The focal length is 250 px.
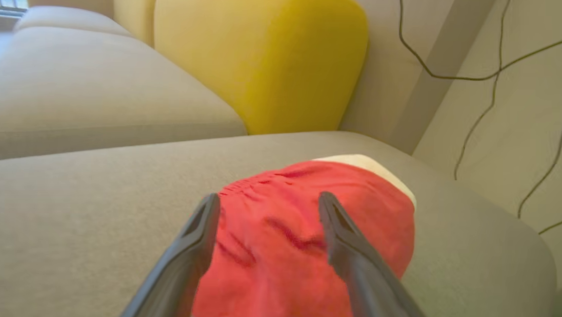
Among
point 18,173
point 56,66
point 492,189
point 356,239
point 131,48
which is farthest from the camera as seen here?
point 131,48

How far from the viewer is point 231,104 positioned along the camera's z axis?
78.3cm

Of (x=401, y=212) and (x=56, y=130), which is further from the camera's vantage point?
(x=56, y=130)

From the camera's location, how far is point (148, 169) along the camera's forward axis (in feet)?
0.96

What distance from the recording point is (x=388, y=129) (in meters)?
0.76

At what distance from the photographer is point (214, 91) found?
86.1cm

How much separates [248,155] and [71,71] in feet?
1.81

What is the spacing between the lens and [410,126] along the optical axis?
791mm

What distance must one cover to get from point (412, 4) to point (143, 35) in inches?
56.59

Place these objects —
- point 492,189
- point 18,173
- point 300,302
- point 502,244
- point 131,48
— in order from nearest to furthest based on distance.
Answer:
point 300,302, point 18,173, point 502,244, point 492,189, point 131,48

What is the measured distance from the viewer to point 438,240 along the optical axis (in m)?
0.32

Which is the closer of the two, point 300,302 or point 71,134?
point 300,302

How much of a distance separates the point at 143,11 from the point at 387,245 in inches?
69.31

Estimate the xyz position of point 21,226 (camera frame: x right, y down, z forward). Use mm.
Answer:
(-212, 54, 181)

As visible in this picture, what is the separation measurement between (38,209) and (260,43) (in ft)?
1.96

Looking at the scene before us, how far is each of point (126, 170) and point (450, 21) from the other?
787mm

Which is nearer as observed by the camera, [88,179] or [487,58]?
[88,179]

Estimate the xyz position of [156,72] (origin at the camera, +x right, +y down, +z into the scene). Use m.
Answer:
(-0.384, -0.264, 0.768)

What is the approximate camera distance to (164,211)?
23.4 centimetres

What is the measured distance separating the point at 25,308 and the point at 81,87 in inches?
20.71

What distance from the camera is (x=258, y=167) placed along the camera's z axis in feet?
1.16

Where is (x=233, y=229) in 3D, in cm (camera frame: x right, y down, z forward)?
(-2.9, 4.3, 14.9)

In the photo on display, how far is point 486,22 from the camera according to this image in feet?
2.46
